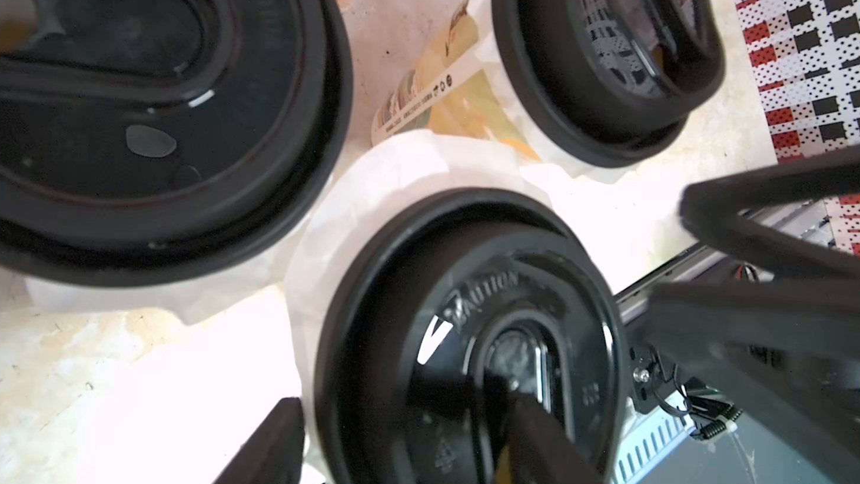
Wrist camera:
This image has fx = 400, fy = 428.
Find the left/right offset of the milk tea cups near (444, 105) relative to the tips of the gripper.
My estimate is 18 millimetres right.

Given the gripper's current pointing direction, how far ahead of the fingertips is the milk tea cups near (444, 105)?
Still 110 millimetres.

